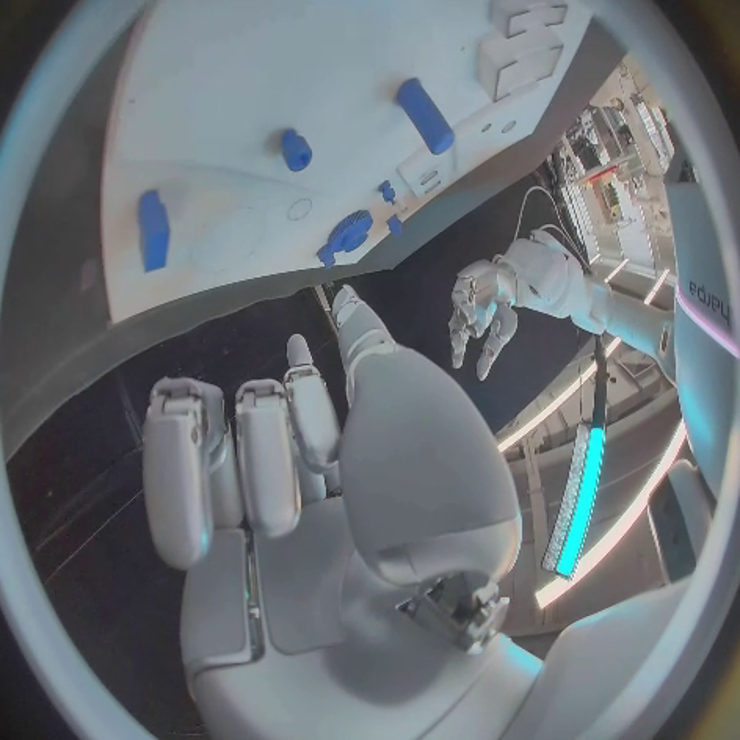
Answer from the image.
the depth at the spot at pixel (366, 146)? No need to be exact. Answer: 12 cm.
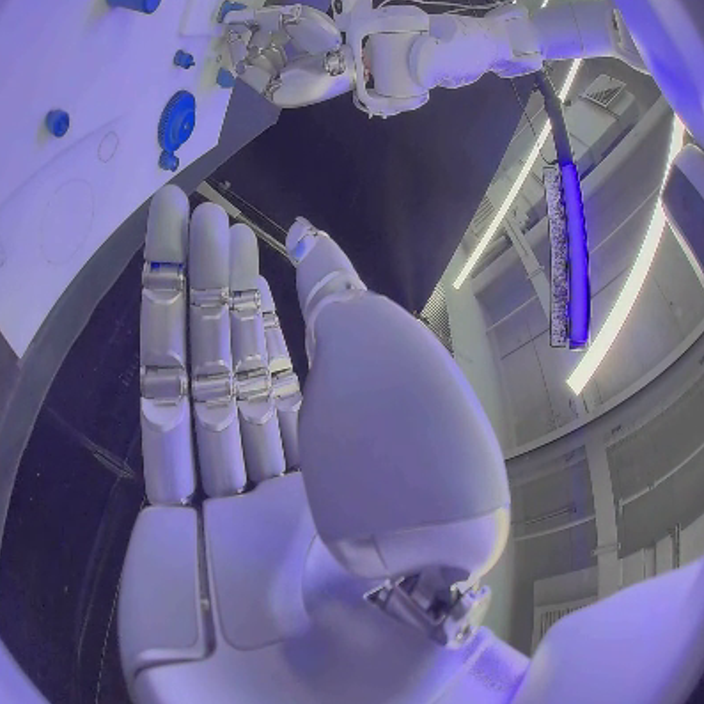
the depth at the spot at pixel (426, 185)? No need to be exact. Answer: 110 cm.
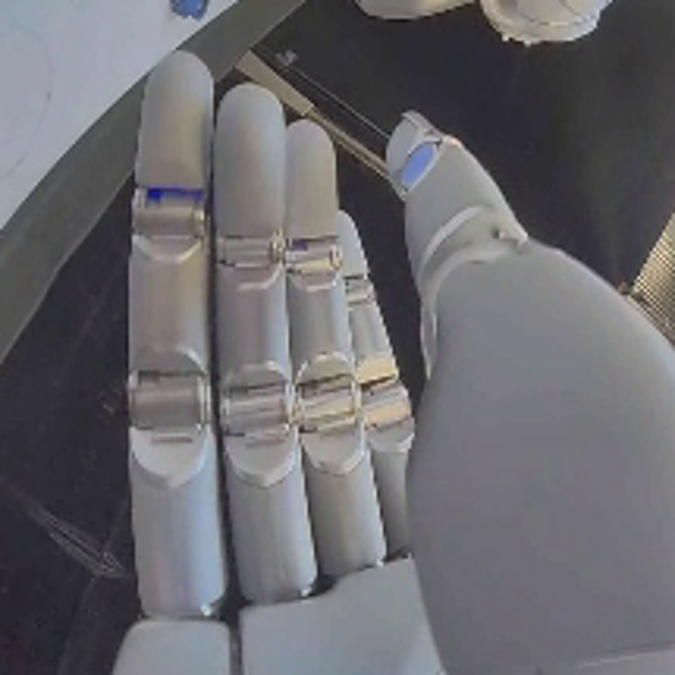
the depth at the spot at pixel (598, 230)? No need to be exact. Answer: 117 cm.
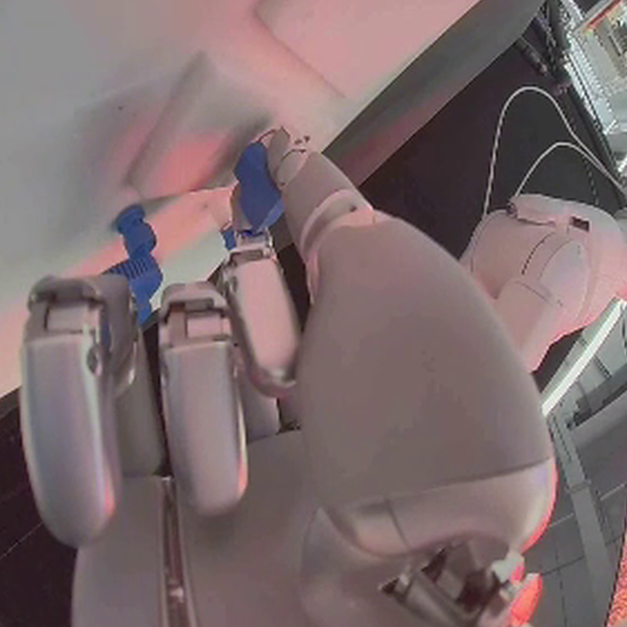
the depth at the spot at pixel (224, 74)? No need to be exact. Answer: 8 cm.
